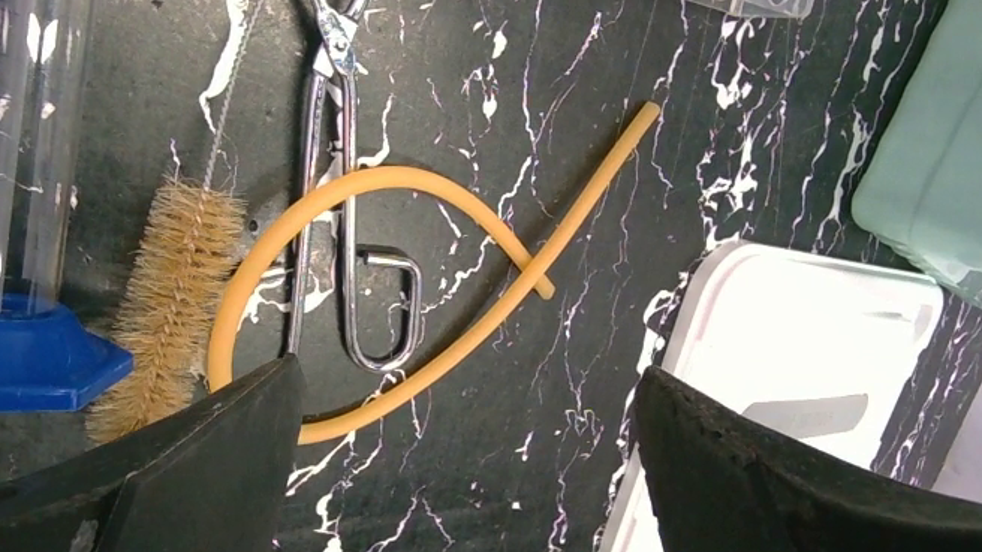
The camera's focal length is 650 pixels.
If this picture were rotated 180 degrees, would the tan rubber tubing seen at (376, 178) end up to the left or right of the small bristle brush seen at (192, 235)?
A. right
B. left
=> B
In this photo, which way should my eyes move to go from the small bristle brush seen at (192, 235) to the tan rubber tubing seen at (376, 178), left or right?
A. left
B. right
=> B
